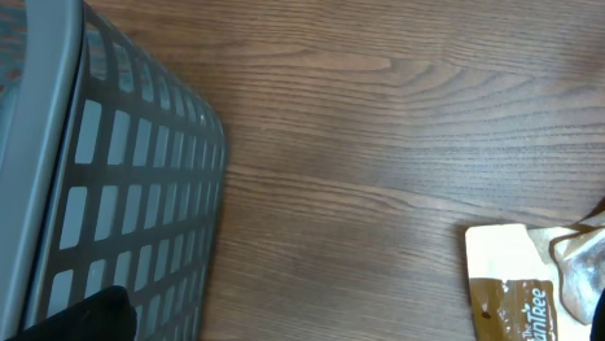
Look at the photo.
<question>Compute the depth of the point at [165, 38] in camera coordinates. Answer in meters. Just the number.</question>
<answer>0.442</answer>
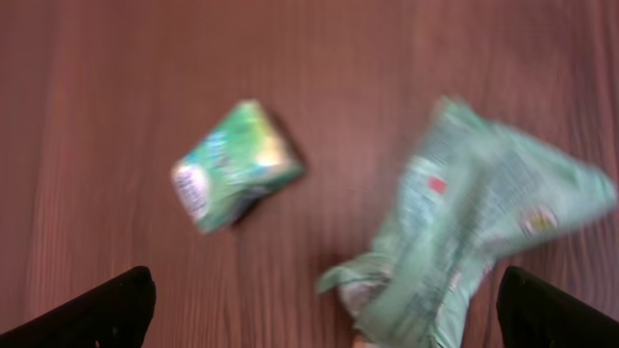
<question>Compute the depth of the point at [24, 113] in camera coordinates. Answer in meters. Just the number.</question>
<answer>0.335</answer>
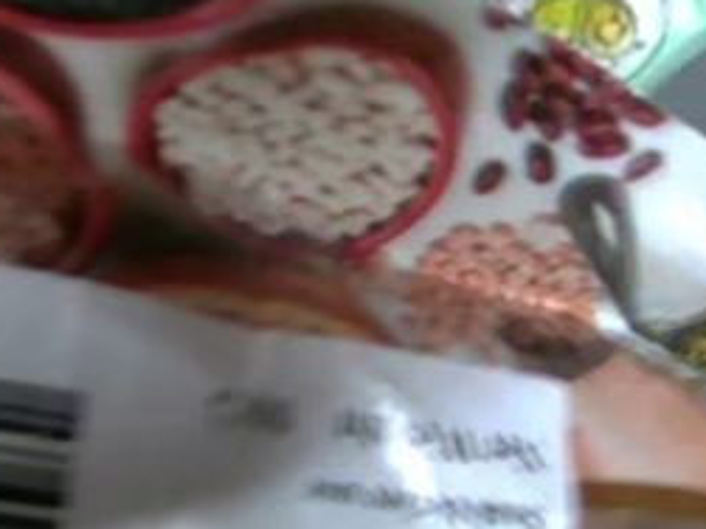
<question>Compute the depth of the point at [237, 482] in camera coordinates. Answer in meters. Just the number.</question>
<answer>0.062</answer>
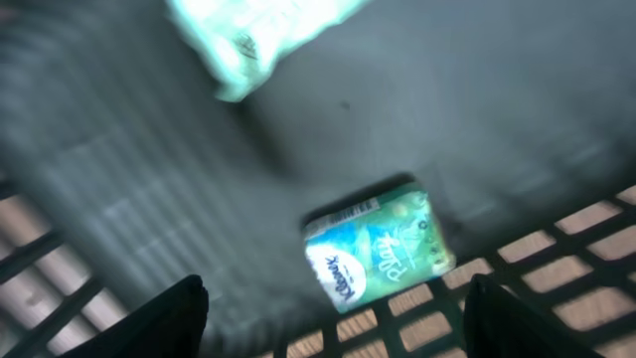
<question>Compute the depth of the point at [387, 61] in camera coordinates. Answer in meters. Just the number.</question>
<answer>0.164</answer>
